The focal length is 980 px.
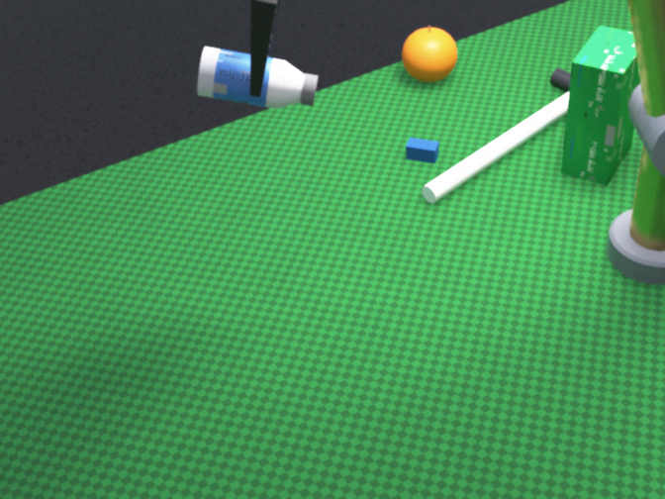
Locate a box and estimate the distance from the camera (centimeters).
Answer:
(600, 106), 117.6 centimeters

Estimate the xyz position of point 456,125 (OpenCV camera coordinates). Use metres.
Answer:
(0.174, -0.175, 1.369)

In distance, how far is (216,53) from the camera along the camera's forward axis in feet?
3.079

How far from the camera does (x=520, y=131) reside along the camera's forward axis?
1.305 meters

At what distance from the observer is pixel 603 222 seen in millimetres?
1192

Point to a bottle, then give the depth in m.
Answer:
[236,80], 0.934 m

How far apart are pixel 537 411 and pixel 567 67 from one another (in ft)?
2.168

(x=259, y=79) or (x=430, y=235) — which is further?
(x=430, y=235)

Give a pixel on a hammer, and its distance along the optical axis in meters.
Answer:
(502, 143), 1.288 meters

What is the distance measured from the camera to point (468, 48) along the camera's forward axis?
4.993 feet

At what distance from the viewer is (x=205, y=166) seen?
133.8 centimetres

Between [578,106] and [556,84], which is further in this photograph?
[556,84]

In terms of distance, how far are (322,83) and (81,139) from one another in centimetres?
65.8

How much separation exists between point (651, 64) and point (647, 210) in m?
0.189

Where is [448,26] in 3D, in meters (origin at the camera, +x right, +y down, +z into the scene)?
(0.342, -0.657, 2.869)

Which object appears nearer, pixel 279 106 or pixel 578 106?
pixel 279 106

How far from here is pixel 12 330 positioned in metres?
1.129

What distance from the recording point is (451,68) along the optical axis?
143.0 cm

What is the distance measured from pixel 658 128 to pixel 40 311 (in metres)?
0.719

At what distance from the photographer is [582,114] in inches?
47.11

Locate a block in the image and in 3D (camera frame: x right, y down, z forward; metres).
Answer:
[422,150], at (0.119, -0.131, 1.299)
